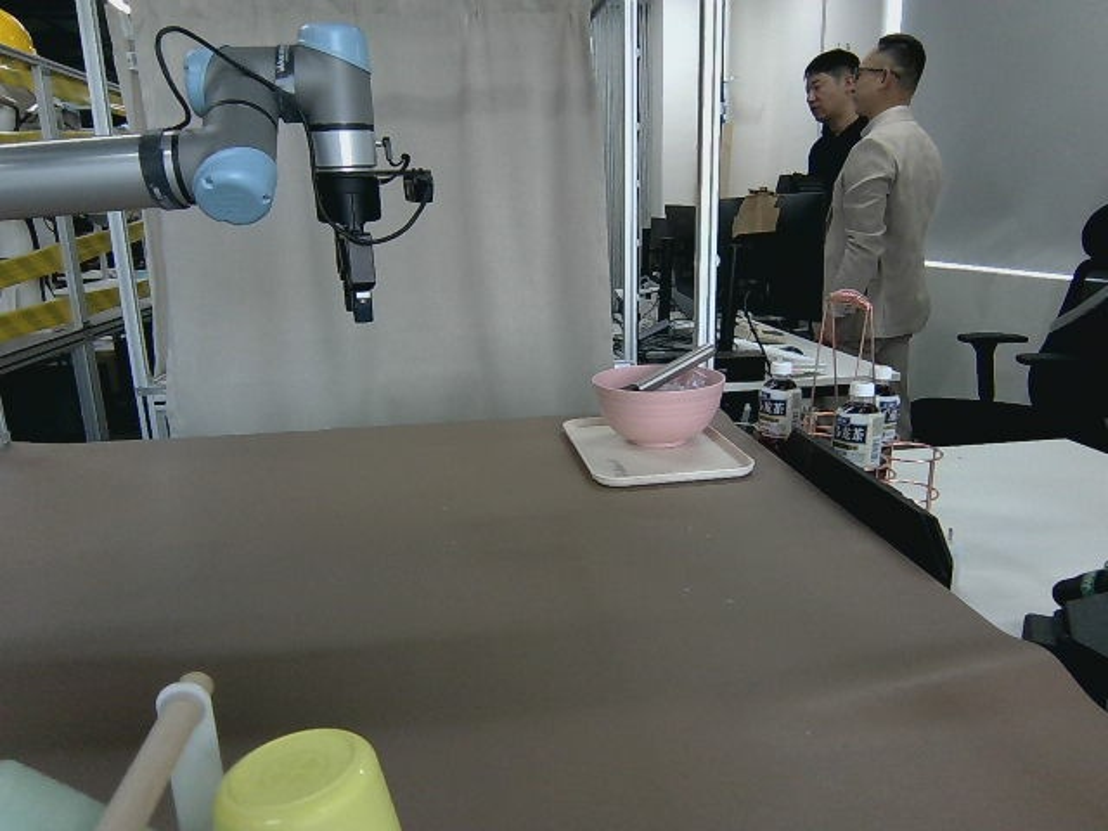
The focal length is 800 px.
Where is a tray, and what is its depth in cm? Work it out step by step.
Location: (617, 463)
Endpoints: (577, 451), (741, 451)
Apparent size = 741 − 577 = 164 px
Actual size ≈ 23.3 cm
Depth = focal length × actual size / apparent size = 800 × 23.3 / 164 = 113.7 cm
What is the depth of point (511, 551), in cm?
84.8
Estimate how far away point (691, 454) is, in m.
1.14
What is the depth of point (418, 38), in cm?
177.8
